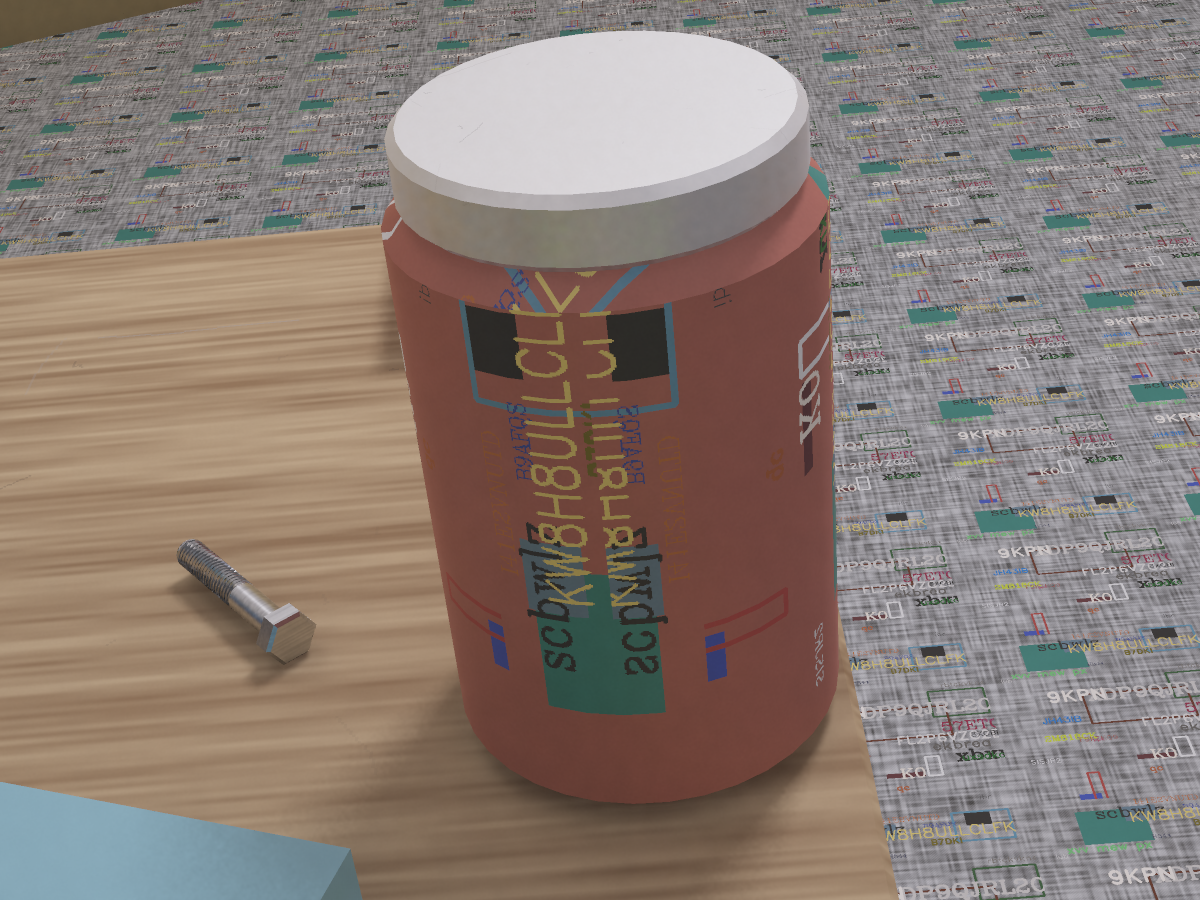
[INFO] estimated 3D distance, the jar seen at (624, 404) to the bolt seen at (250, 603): 15.5 centimeters
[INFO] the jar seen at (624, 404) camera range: 31.8 centimeters
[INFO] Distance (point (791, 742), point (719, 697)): 2.8 centimeters
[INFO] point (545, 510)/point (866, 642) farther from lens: point (866, 642)
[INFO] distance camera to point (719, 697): 36.0 centimeters
